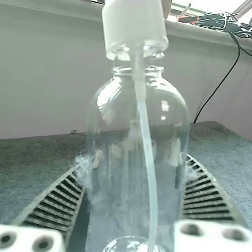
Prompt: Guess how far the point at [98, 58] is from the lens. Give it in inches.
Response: Approximately 19.3in

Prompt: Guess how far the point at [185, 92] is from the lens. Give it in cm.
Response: Approximately 64.7cm

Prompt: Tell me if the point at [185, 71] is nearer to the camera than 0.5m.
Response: No

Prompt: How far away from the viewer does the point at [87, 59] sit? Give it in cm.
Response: Approximately 47.7cm

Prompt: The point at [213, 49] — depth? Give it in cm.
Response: Approximately 63.2cm

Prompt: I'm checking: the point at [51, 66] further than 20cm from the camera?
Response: Yes

